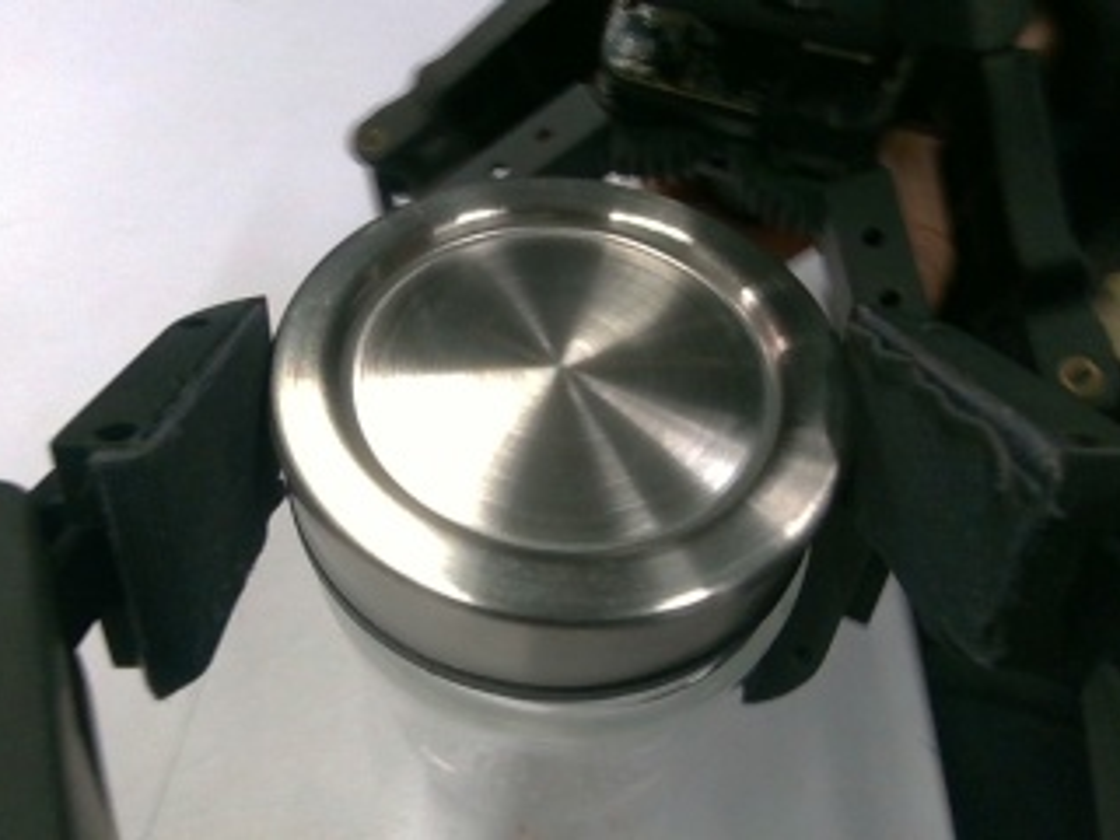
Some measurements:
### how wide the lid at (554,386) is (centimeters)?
The span of the lid at (554,386) from edge to edge is 6.5 cm.

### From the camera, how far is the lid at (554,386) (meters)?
The lid at (554,386) sits 0.093 m from the camera.

